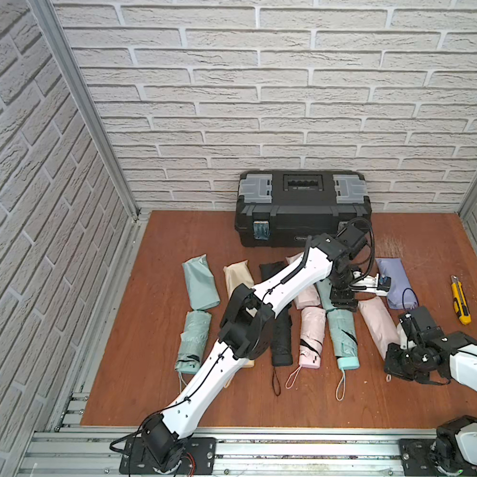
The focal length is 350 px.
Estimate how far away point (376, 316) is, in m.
0.942
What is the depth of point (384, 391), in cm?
85.1
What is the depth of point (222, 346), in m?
0.662
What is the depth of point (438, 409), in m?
0.827
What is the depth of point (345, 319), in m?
0.928
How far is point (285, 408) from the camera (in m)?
0.824
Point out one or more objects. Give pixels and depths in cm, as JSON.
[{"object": "mint green sleeved umbrella", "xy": [342, 336], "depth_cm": 90.3}, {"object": "aluminium mounting rail", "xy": [239, 457], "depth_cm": 76.7}]
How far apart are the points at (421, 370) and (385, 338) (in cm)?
17.6
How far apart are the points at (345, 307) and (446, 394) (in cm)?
32.5
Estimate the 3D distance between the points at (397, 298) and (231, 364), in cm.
54.4
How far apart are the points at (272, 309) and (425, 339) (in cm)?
32.0
